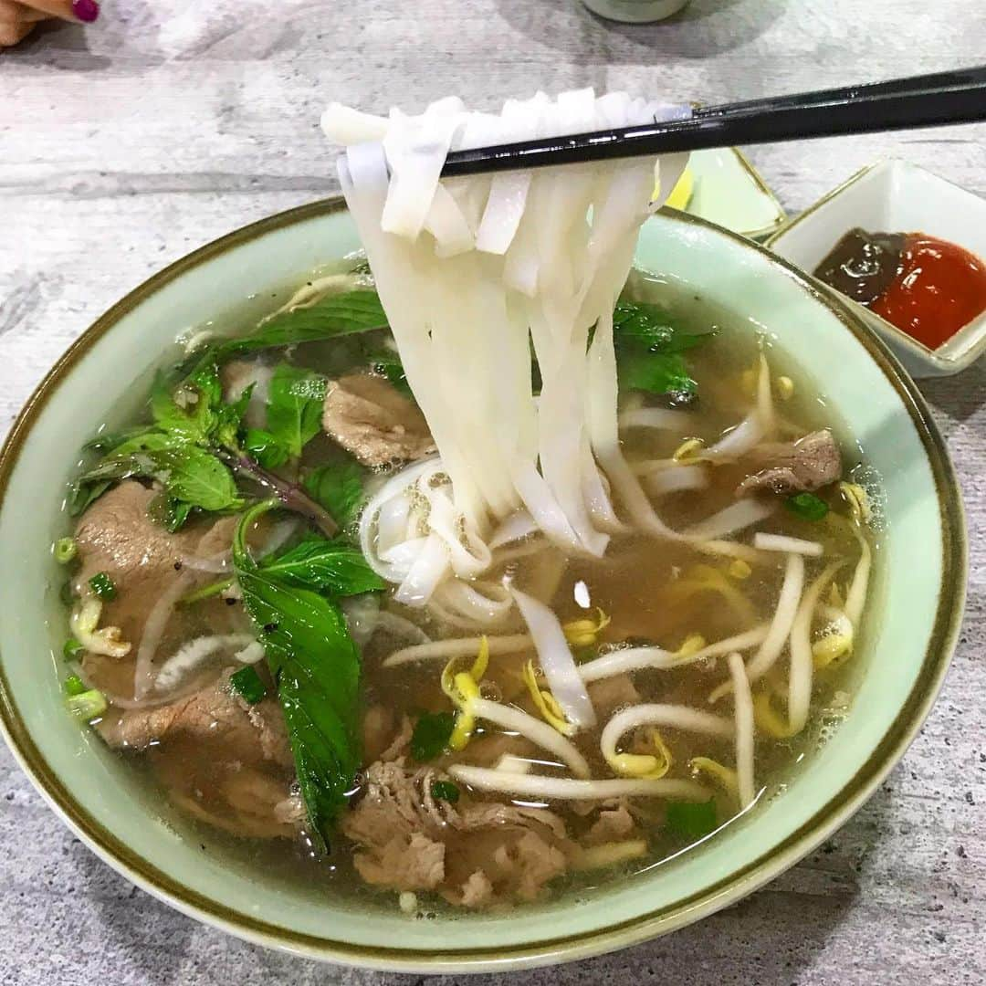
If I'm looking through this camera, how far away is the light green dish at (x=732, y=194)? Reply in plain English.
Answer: Seen from the camera, the light green dish at (x=732, y=194) lies at a depth of 39.1 cm.
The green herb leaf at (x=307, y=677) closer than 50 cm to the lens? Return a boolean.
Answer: True
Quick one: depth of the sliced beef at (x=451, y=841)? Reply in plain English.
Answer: Along the camera's viewing axis, the sliced beef at (x=451, y=841) is 26.9 cm out.
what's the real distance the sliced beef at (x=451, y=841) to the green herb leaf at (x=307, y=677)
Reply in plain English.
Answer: The sliced beef at (x=451, y=841) and the green herb leaf at (x=307, y=677) are 4.6 cm apart.
